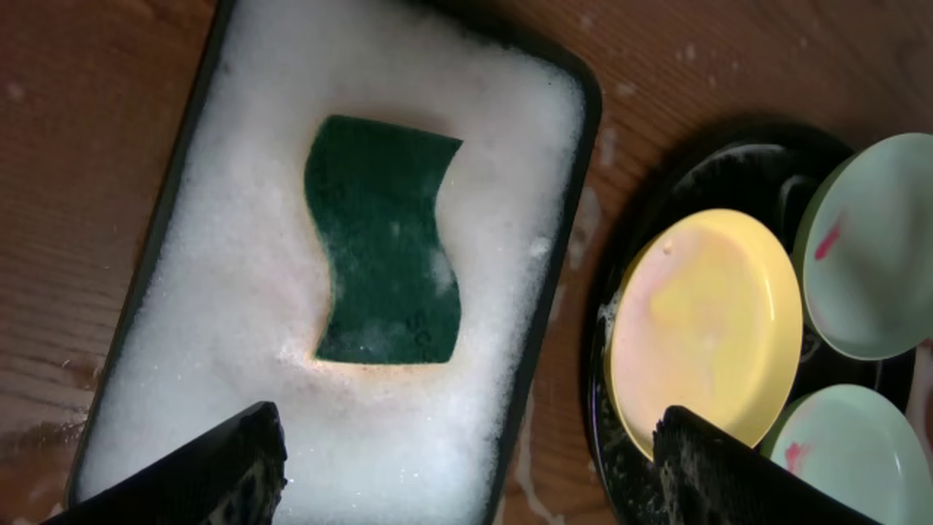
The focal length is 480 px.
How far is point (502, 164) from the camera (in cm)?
25.1
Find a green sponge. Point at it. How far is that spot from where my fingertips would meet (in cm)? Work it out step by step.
Where the fingertips would meet: pixel (466, 431), depth ≈ 9.5 cm
Green sponge: pixel (376, 162), depth ≈ 22.0 cm
Ahead = object depth - fingertip depth = 22.0 - 9.5 = 12.5 cm
Right of the fingertips ≈ -4.3 cm
Down from the fingertips ≈ -8.1 cm
Straight-line distance = sqrt(ahead^2 + right^2 + down^2) = sqrt(12.5^2 + (-4.3)^2 + (-8.1)^2) = 15.5 cm
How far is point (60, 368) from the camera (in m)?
0.20
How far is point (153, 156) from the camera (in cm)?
21.4
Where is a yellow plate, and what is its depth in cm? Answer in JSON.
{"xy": [707, 330], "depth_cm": 34.6}
